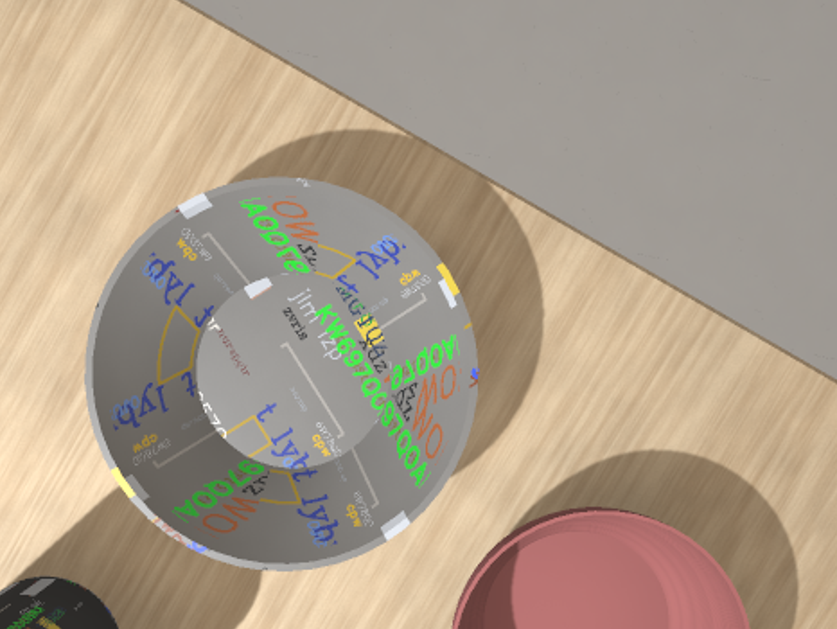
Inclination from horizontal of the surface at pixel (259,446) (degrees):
0 degrees
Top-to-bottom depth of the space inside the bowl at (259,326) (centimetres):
4.2cm
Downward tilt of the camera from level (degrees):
87 degrees
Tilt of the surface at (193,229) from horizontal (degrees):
56 degrees
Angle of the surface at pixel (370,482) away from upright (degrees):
36 degrees
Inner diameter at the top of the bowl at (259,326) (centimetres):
14.2cm
